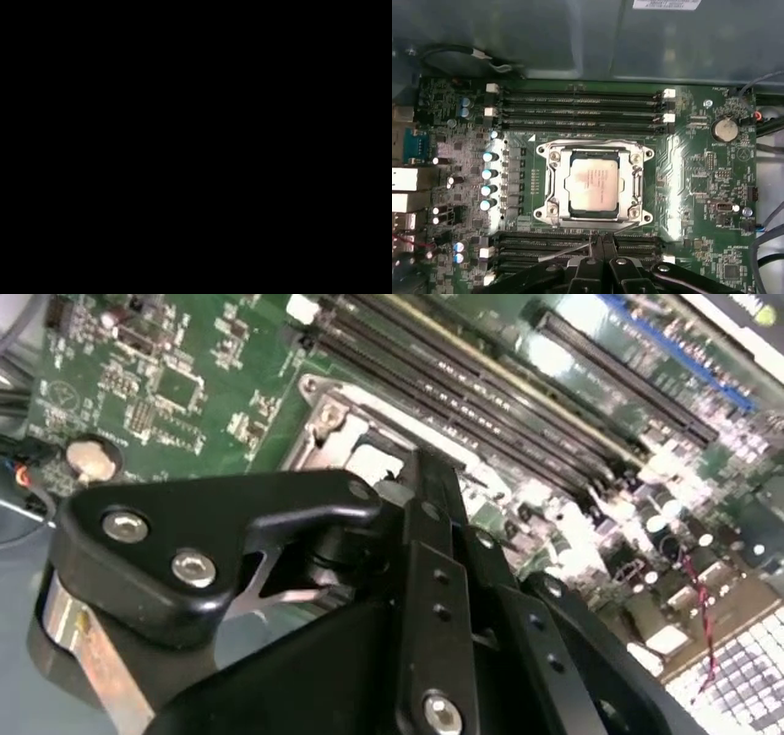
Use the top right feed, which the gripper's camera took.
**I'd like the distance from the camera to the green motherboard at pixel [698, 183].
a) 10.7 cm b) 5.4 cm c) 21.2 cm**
c

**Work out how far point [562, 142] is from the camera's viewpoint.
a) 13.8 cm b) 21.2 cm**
b

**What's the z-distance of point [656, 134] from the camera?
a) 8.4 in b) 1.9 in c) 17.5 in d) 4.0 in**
a

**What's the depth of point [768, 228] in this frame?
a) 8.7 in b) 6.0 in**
a

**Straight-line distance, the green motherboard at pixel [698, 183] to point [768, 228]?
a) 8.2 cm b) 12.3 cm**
a

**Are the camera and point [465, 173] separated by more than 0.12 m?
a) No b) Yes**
b

